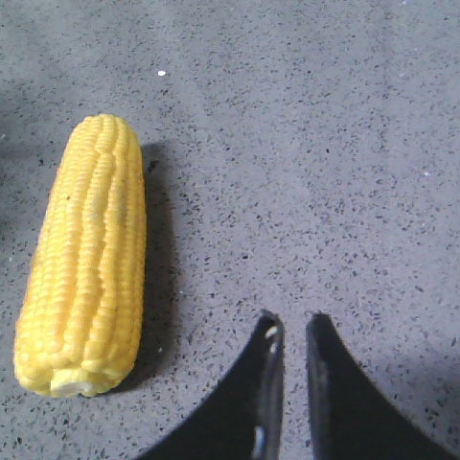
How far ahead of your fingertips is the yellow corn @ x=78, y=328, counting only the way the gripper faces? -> 0.061 m.
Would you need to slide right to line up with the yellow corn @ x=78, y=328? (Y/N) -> N.
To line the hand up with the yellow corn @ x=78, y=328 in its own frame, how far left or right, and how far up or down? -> 0.084 m left and 0.033 m down.
